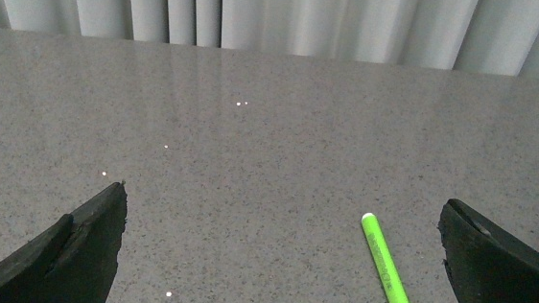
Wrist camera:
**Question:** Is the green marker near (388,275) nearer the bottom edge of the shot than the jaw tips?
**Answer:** Yes.

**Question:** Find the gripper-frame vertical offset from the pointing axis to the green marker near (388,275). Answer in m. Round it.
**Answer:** Down by 0.21 metres.

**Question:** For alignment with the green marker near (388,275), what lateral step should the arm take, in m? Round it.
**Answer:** Right by 0.11 metres.

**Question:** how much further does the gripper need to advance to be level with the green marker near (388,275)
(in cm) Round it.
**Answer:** 13 centimetres.

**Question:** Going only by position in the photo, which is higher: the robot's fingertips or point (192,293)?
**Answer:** The robot's fingertips.

